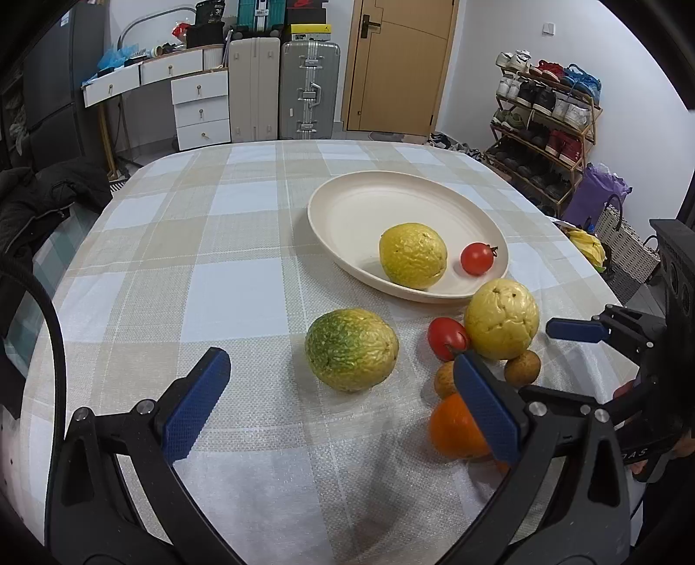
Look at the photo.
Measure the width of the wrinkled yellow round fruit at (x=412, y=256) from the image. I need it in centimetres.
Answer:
4.9 centimetres
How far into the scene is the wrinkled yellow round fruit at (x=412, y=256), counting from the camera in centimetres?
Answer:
17.5 centimetres
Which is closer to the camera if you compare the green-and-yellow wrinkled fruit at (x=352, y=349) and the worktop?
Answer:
the green-and-yellow wrinkled fruit
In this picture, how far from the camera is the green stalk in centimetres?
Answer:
21.4 centimetres
